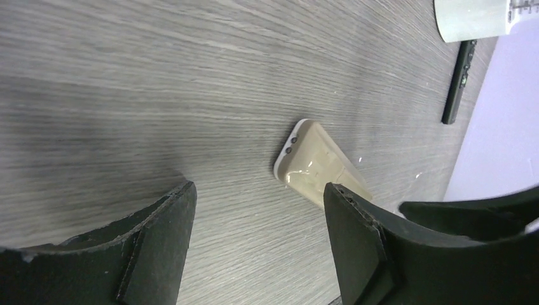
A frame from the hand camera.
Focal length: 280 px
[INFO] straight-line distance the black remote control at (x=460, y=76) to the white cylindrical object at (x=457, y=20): 6 inches.
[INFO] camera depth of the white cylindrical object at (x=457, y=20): 12 inches.
